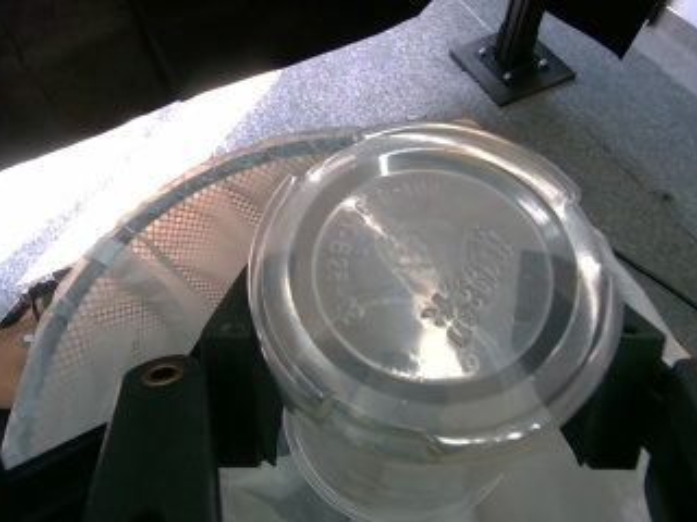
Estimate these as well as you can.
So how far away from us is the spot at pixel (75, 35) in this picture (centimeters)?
approximately 96.1 centimeters
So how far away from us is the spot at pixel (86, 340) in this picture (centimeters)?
approximately 19.6 centimeters
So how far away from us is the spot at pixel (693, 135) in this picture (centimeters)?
approximately 134.2 centimeters
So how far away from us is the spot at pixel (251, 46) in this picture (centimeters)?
approximately 115.0 centimeters
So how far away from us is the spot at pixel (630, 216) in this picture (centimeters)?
approximately 122.1 centimeters
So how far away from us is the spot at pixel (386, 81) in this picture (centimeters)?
approximately 151.9 centimeters
